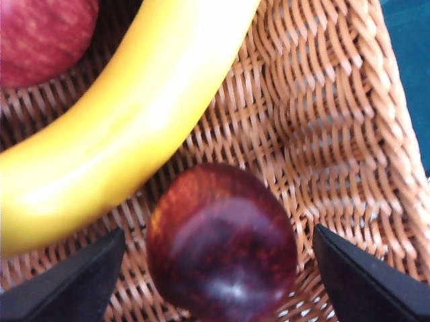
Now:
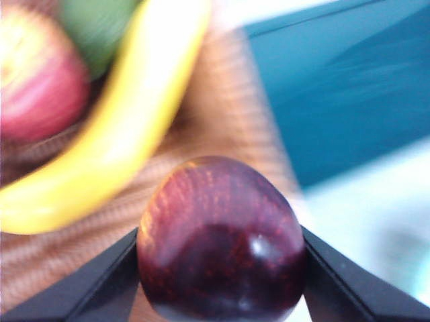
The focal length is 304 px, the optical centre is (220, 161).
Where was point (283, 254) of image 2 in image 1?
moved
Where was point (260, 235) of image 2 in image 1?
moved
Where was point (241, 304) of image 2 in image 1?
moved
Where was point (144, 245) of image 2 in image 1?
moved
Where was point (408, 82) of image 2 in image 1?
out of view
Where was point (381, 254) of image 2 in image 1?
out of view
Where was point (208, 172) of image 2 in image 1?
moved
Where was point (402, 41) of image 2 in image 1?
out of view
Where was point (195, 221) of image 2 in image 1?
moved
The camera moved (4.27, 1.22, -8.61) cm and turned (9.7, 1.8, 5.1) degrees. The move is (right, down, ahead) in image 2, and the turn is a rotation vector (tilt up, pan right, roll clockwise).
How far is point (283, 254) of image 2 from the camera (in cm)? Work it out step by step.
Same point in image 1: it moved, so can't triangulate
Depth ≈ 9.1 cm
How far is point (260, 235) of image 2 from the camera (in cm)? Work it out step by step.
Same point in image 1: it moved, so can't triangulate
Depth ≈ 8.9 cm
